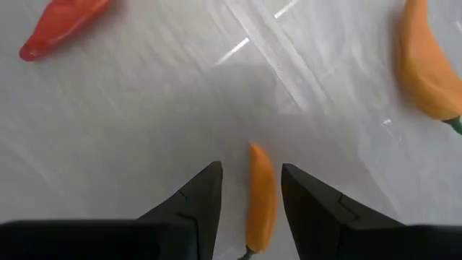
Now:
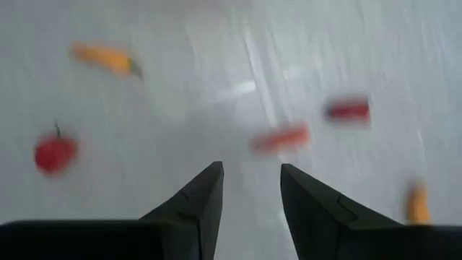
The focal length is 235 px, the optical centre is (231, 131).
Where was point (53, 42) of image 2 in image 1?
out of view
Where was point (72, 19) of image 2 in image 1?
out of view
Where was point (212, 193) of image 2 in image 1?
on the gripper
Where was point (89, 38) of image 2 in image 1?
out of view
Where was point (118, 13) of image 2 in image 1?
out of view
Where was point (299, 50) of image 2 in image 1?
out of view
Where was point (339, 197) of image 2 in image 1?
on the gripper
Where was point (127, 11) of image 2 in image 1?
out of view
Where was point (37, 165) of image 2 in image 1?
out of view
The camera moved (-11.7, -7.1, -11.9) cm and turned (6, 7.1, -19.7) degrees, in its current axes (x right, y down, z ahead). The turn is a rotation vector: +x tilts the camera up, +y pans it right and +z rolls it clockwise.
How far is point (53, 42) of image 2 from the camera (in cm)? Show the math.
Match in image 1: out of view, so can't triangulate
Estimated depth ≈ 21.2 cm
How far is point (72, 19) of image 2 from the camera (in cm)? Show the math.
Match in image 1: out of view, so can't triangulate
Estimated depth ≈ 21.1 cm
